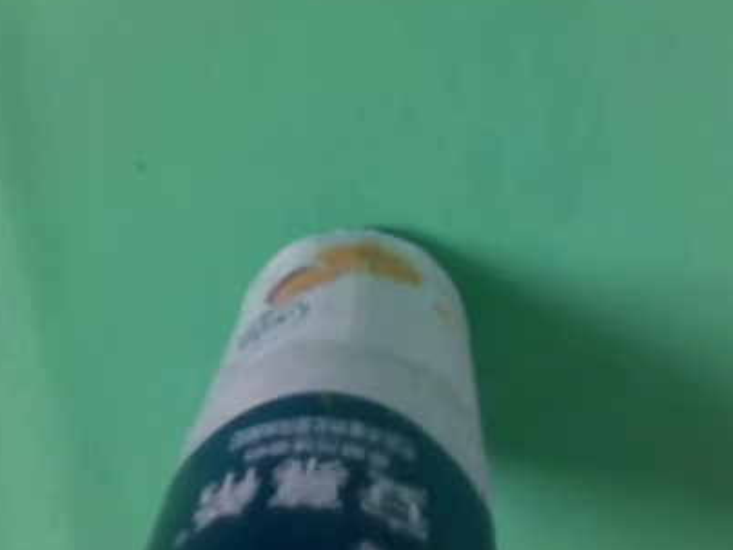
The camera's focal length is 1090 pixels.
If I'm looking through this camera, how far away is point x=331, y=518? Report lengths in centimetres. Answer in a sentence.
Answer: Point x=331, y=518 has a depth from the camera of 12 cm.
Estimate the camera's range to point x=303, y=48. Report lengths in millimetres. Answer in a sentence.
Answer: The camera is separated from point x=303, y=48 by 238 mm.
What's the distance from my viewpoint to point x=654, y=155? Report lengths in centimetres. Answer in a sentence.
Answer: Looking through the camera, point x=654, y=155 is about 24 cm away.
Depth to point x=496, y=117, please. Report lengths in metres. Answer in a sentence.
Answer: The range from the camera to point x=496, y=117 is 0.24 m.
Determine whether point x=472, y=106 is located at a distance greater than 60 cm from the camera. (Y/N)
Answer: N
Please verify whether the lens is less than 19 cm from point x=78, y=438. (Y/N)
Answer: N
